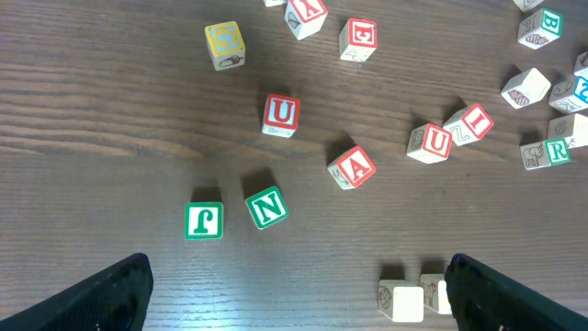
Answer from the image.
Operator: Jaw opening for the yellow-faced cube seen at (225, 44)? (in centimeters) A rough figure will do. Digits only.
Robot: 3
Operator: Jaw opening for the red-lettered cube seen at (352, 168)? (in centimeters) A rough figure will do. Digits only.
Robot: 4
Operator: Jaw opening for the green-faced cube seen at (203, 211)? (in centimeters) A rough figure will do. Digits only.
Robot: 3
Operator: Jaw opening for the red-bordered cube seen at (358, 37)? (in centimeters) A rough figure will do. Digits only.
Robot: 4
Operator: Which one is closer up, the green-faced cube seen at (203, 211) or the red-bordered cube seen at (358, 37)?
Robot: green-faced cube
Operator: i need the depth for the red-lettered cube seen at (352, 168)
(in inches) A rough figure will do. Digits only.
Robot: 11
